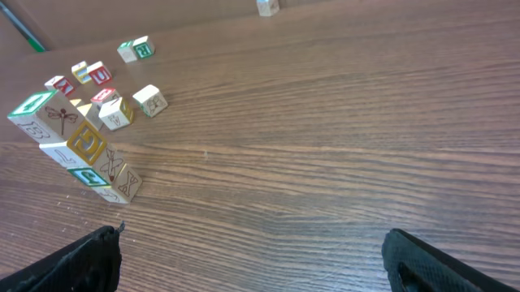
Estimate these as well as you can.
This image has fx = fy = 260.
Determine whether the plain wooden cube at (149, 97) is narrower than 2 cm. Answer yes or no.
no

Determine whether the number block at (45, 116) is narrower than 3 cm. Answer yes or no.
no

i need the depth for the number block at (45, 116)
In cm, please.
approximately 19.3 cm

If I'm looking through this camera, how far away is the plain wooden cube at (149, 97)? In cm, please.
approximately 35.3 cm

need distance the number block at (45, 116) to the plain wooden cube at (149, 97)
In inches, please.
approximately 6.5 in

